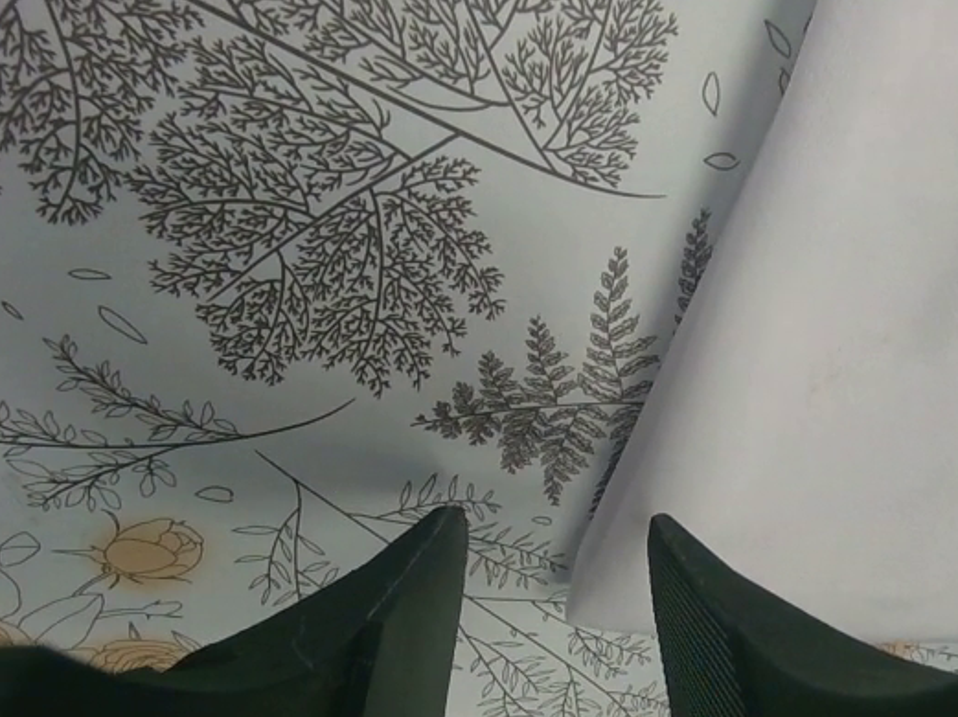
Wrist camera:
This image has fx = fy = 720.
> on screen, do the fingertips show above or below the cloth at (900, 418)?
below
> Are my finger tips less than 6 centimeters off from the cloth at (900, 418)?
no
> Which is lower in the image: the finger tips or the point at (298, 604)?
the point at (298, 604)
